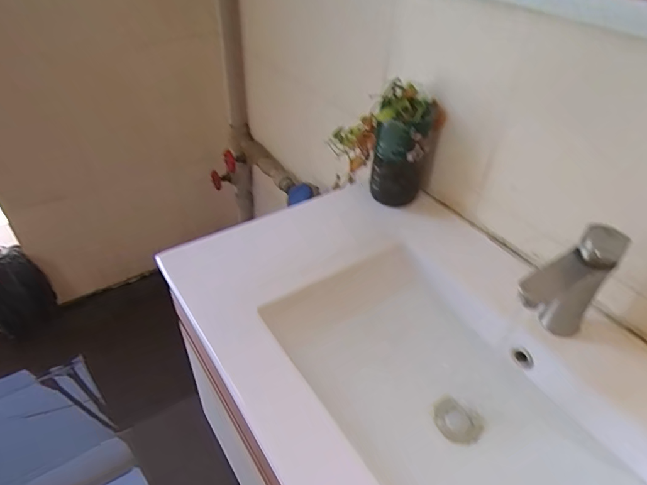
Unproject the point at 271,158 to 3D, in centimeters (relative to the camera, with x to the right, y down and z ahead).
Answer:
(-13.5, -21.9, 112.5)

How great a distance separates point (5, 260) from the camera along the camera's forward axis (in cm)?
118.8

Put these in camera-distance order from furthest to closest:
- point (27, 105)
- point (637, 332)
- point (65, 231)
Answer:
1. point (65, 231)
2. point (27, 105)
3. point (637, 332)

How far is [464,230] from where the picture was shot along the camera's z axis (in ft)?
2.307

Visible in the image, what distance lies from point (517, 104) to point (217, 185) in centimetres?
96.7

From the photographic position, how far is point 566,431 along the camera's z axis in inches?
20.77

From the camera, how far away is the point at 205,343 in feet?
1.885

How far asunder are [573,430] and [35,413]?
190.0 cm

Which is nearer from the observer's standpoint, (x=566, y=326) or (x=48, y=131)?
(x=566, y=326)

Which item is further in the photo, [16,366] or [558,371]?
[16,366]

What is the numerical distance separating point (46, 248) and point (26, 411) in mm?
785

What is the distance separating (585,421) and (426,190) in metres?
0.413

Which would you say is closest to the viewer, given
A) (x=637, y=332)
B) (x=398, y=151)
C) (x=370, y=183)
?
(x=637, y=332)

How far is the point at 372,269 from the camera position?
25.40 inches

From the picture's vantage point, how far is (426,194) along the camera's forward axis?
77.2 centimetres

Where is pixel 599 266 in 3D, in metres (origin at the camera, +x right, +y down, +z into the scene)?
(0.306, 0.027, 0.489)

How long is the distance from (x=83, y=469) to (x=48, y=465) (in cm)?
31.5

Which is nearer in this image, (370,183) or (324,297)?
(324,297)

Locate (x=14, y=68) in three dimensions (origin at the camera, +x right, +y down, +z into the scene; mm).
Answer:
(-596, -336, 831)

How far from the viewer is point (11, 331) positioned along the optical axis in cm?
129.8

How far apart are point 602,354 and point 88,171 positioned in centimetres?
126.0

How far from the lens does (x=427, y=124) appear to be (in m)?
0.673

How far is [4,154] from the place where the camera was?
1073 millimetres
